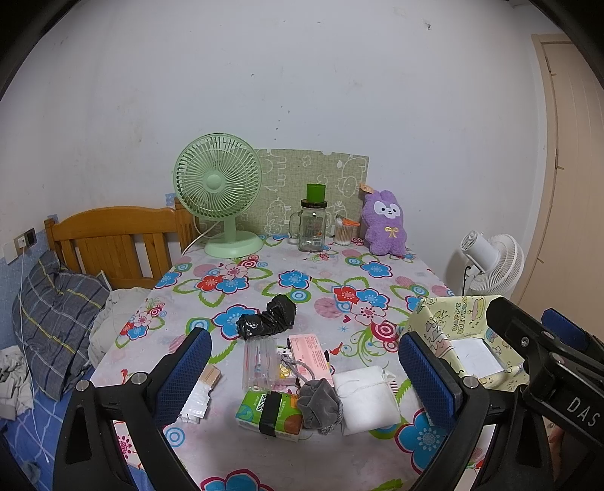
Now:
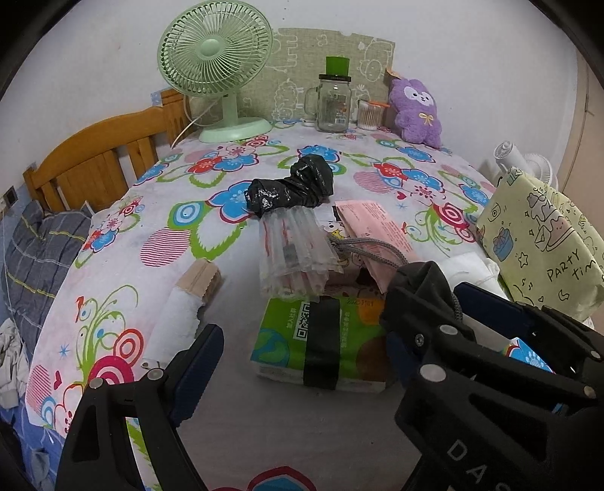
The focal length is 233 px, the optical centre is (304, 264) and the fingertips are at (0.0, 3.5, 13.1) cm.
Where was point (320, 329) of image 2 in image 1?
[269, 407]
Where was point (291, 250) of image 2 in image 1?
[259, 368]
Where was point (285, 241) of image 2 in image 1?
[256, 361]
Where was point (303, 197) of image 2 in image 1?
[272, 328]
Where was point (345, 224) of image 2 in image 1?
[292, 351]
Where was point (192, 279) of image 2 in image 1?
[206, 376]
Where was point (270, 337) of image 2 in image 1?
[245, 408]
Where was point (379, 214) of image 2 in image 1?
[313, 345]
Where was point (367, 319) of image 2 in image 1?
[294, 405]
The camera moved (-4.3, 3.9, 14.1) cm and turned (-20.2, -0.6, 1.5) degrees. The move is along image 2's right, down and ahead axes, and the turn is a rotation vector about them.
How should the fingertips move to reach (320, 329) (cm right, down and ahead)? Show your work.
Match in image 1: (269, 407)
Lens distortion: too large to triangulate
Depth ≈ 11.8 cm
Right of the camera = (x - centre x) · depth / focal length = (320 - 304) · 11.8 / 233 = 0.8 cm
Down from the camera = (y - centre y) · depth / focal length = (329 - 264) · 11.8 / 233 = 3.3 cm
From the fingertips = (right, down, depth) - fingertips = (0.8, 3.3, 11.8) - (0.0, 3.5, 13.1) = (0.8, -0.2, -1.3) cm
Would closing now pinch that exact spot? yes
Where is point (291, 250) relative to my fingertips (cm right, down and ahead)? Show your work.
Match in image 1: (259, 368)
Lens distortion: too large to triangulate
Depth ≈ 14.5 cm
Right of the camera = (x - centre x) · depth / focal length = (291 - 304) · 14.5 / 233 = -0.8 cm
Down from the camera = (y - centre y) · depth / focal length = (250 - 264) · 14.5 / 233 = -0.9 cm
From the fingertips = (right, down, depth) - fingertips = (-0.8, -0.9, 14.5) - (0.0, 3.5, 13.1) = (-0.8, -4.4, 1.4) cm
Would closing now pinch that exact spot? no
